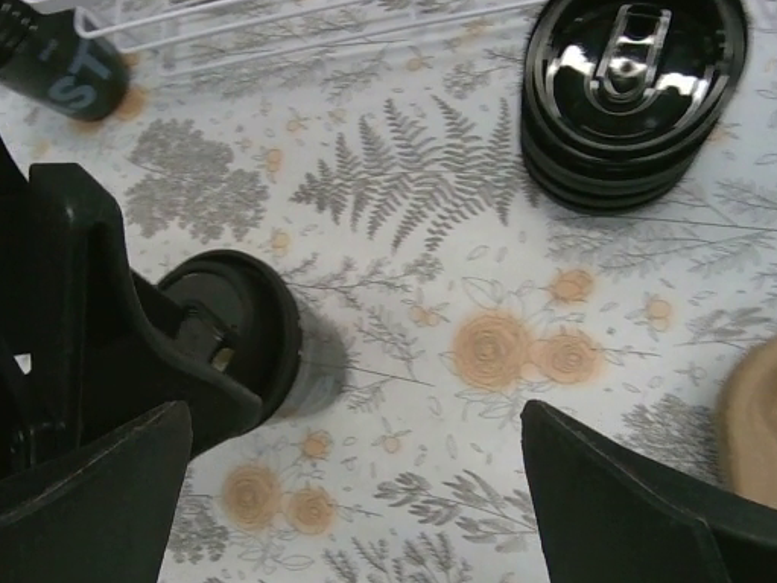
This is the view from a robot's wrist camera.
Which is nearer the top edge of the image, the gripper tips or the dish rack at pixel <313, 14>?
the dish rack at pixel <313, 14>
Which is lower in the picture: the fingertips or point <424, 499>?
point <424, 499>
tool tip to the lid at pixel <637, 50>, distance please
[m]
0.227
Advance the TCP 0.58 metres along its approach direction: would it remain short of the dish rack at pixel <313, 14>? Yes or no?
no
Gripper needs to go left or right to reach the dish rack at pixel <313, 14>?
left
